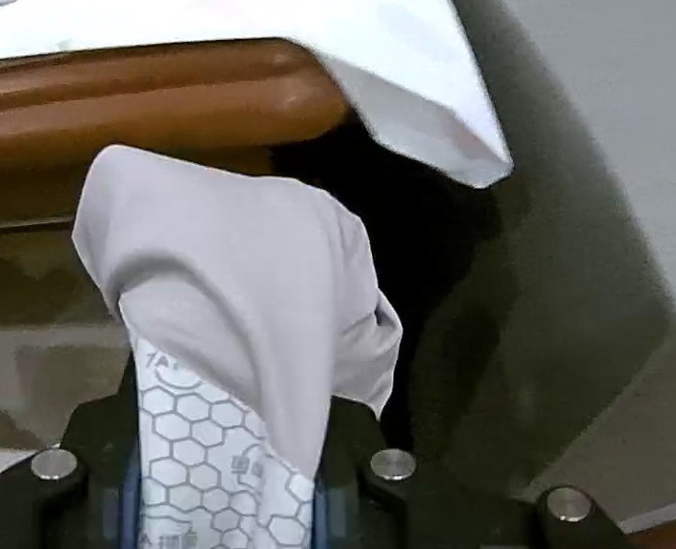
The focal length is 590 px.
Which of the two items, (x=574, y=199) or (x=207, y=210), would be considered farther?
(x=574, y=199)

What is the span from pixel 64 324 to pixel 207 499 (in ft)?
0.950

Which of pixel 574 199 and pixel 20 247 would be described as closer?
pixel 574 199

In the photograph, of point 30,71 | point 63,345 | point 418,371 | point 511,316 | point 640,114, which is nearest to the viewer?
point 30,71

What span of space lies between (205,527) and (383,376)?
5.8 centimetres

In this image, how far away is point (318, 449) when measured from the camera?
89 millimetres

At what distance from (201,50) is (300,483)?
0.335 ft

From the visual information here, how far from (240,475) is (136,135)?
91 millimetres

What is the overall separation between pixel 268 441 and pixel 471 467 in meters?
0.229

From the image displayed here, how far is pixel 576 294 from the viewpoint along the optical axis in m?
0.180

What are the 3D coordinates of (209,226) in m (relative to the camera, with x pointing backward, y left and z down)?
(-0.098, 0.022, -0.008)

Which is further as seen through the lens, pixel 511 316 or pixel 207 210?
pixel 511 316

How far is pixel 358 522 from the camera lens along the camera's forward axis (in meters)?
0.078

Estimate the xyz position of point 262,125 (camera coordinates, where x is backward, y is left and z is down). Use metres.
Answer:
(-0.143, 0.018, -0.037)

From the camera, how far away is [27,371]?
12.31 inches

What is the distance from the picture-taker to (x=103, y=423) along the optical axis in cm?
8.8

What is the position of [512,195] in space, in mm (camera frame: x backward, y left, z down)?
(-227, -70, -29)

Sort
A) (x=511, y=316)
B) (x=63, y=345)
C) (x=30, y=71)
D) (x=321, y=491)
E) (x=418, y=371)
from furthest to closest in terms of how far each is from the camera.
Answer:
(x=418, y=371) > (x=63, y=345) > (x=511, y=316) > (x=30, y=71) > (x=321, y=491)

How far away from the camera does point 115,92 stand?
0.134 metres

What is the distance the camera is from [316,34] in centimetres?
13.8

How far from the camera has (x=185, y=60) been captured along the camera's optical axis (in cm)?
13.3

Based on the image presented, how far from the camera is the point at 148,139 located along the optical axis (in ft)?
0.457

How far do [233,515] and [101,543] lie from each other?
0.023 m
